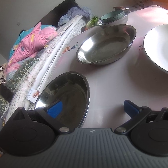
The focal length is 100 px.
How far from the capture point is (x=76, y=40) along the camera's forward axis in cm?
50.7

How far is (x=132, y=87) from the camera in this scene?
0.536ft

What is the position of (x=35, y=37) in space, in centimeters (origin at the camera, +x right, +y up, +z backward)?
(-46.0, 41.5, -73.7)

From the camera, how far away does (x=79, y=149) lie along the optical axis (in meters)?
0.042

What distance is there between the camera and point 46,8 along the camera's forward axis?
56.35 inches

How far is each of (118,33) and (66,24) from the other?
0.999 metres

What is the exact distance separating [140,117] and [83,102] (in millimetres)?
135

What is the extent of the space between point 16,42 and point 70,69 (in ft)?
3.992

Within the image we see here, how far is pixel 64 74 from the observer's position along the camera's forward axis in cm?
22.5

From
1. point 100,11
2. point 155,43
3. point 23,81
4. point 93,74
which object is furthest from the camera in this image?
point 100,11

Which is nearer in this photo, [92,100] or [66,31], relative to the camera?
[92,100]

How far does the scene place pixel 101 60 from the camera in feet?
0.700

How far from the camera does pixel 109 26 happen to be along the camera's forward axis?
1.036 feet

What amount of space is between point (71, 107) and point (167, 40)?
27.6 centimetres

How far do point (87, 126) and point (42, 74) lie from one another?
1.365ft

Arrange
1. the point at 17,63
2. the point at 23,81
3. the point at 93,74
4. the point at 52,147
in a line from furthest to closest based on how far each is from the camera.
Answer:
the point at 17,63, the point at 23,81, the point at 93,74, the point at 52,147

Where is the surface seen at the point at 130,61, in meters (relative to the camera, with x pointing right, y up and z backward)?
(0.107, 0.052, -0.201)

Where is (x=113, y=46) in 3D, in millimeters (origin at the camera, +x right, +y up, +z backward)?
(88, 112, -265)

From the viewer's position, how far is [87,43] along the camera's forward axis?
322mm

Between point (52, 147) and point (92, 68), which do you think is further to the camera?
point (92, 68)

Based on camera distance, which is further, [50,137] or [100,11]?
[100,11]

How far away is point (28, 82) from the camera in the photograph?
0.394 meters

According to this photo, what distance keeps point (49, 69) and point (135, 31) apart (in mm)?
496
